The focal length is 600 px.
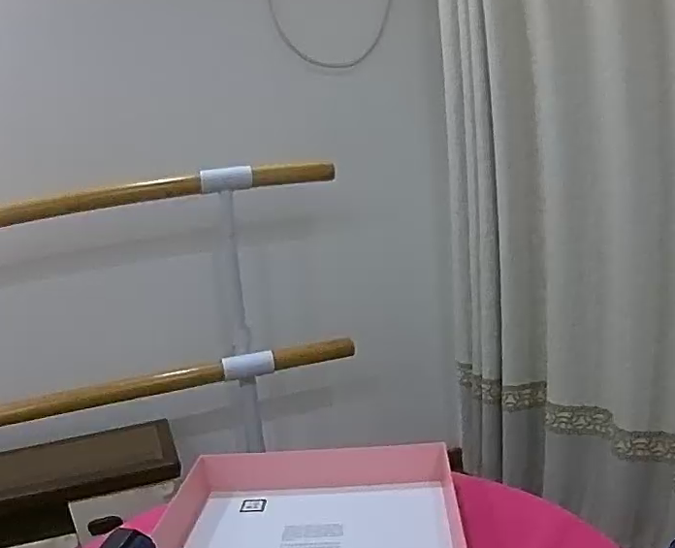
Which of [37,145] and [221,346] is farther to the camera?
[221,346]

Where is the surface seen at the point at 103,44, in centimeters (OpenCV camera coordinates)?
(-62.2, -61.8, 141.7)

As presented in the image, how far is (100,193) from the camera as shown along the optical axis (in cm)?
120.7

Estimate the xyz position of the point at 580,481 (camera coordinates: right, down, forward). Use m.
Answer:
(0.575, 0.485, 1.279)

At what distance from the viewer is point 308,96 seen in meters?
1.657

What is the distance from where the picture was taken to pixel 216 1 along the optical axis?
1523 mm

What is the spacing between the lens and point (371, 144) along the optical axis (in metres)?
1.746

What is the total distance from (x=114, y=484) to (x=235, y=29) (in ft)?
3.925

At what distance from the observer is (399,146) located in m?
1.783

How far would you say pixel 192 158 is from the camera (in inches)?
60.89

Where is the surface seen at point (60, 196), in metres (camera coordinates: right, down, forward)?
(-0.592, -0.181, 1.182)

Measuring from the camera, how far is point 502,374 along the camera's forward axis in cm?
143.4

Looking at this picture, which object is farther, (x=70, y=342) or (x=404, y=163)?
(x=404, y=163)

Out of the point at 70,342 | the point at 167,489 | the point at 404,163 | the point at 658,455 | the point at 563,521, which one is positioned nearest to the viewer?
the point at 563,521

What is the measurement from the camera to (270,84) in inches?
63.31

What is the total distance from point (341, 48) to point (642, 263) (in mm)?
1066

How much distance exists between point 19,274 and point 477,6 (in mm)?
1336

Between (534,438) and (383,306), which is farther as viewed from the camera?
(383,306)

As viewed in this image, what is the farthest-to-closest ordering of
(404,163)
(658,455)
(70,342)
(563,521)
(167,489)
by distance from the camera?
(404,163), (70,342), (167,489), (658,455), (563,521)

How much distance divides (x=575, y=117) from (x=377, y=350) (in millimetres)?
933

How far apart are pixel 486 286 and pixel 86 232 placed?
102.6 centimetres

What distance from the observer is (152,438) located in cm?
139.6

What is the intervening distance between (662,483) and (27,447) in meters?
1.539
